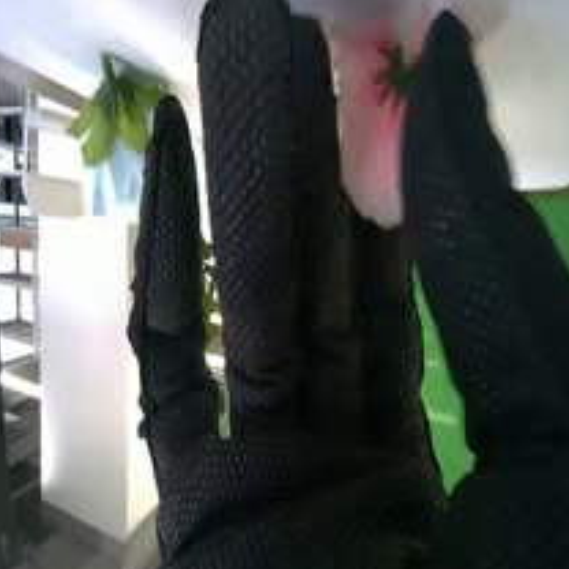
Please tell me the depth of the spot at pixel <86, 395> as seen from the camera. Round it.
Somewhere near 2.76 meters.

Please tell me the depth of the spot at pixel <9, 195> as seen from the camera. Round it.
Somewhere near 3.83 meters.

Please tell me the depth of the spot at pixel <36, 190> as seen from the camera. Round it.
Somewhere near 2.19 meters.

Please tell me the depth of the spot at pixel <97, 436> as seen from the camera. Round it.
Somewhere near 2.75 meters.

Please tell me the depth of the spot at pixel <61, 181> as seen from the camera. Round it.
Somewhere near 2.21 meters.

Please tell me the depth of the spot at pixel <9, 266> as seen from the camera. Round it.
Somewhere near 3.78 meters.

